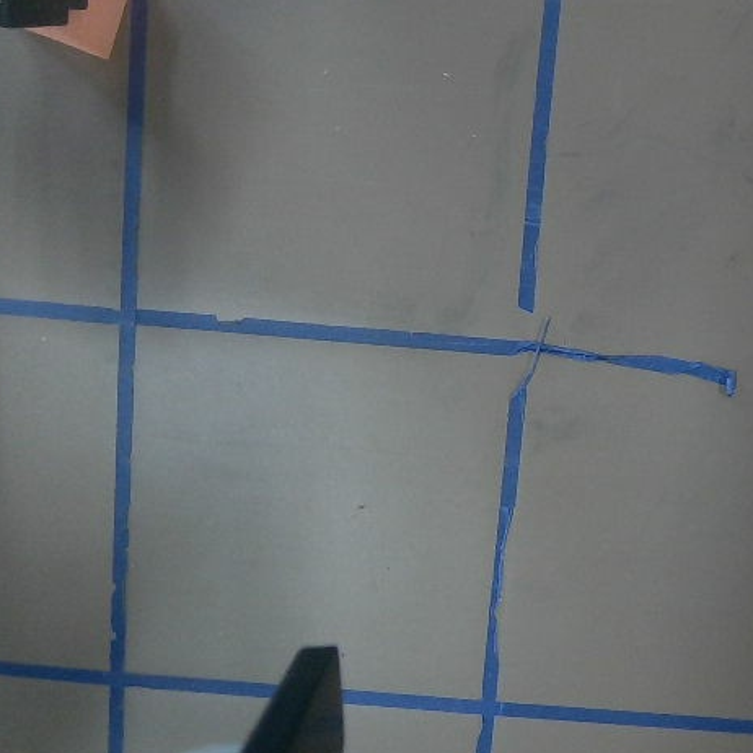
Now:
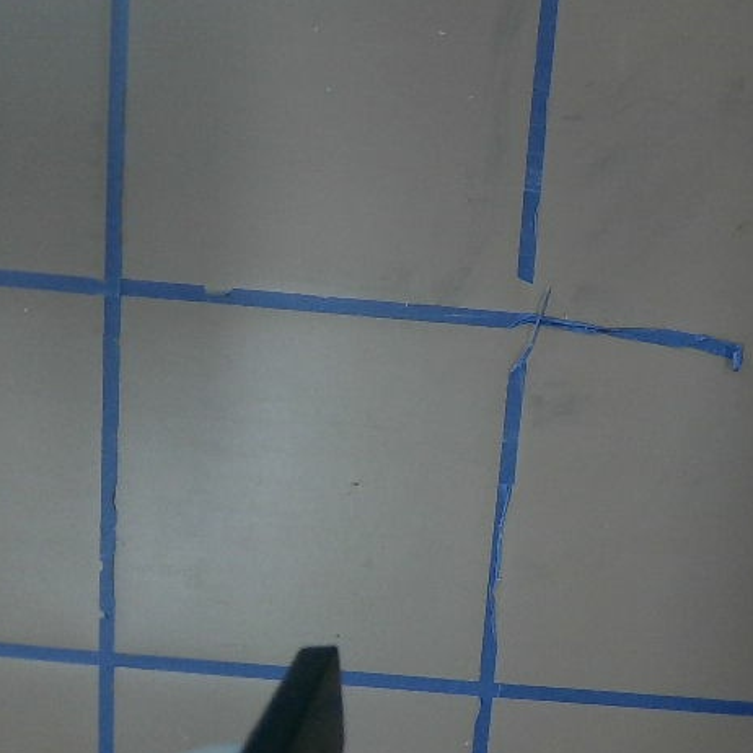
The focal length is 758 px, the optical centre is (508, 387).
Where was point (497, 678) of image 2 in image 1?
[499, 697]
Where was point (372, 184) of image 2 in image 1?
[378, 218]
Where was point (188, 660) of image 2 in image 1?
[197, 680]
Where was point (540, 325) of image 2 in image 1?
[540, 352]
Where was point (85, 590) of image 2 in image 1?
[97, 612]
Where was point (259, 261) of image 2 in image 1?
[270, 292]
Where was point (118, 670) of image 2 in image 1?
[128, 690]
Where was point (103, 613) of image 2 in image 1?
[114, 634]
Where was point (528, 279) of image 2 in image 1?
[529, 308]
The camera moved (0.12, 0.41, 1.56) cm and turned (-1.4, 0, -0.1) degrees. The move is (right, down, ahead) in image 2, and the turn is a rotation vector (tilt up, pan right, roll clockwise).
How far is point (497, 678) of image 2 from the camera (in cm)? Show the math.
Match in image 1: (499, 697)
Lens distortion: small
Corrected for the turn = (499, 697) rotated by (1.4, 0, 0.1) degrees = (499, 676)
Parallax in x = 499 − 497 = 2 px, too small to triangulate
Depth by eye ≈ 48.2 cm
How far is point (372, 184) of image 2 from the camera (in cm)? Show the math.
Match in image 1: (378, 218)
Lens distortion: small
Corrected for the turn = (378, 218) rotated by (1.4, 0, 0.1) degrees = (378, 198)
Parallax in y = 198 − 184 = 14 px
Pixels from centre = 198 − 387 = -189 px
Depth = (focal length × move down − pixels from centre × move ahead) / parallax = (758 × 0.41 − (-189) × 1.56) / 14 = (310.78 − (-294.84)) / 14 = 605.62 / 14 = 43.3 cm
